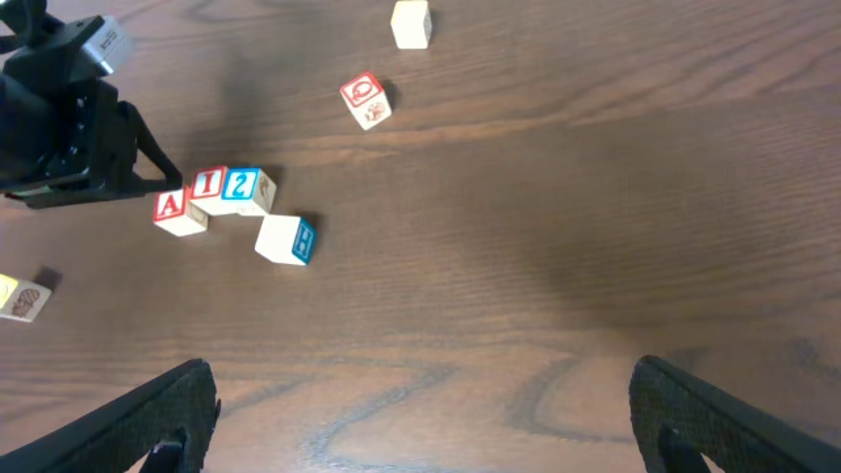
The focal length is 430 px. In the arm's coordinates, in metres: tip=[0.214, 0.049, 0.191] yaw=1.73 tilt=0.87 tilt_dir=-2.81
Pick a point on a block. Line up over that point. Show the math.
Block: at (284, 245)
Where the gripper would land: (480, 415)
Error right in the picture: about -0.135 m
Error up in the picture: about 0.116 m
Picture right, in the arm's axes = (cos(yaw), sin(yaw)) = (cos(1.73), sin(1.73)) = (-0.159, 0.987)
Picture up, in the arm's axes = (-sin(yaw), cos(yaw)) = (-0.987, -0.159)
Move = error right * picture right + error up * picture up = -0.135 * (-0.159, 0.987) + 0.116 * (-0.987, -0.159) = (-0.093, -0.152) m
New position = tip + move = (0.214, 0.049) + (-0.093, -0.152) = (0.121, -0.103) m
Distance to move = sqrt((-0.093)^2 + (-0.152)^2) = 0.178 m
Lined up before moving (within 0.02 m)? 0.178 >= 0.02, so no
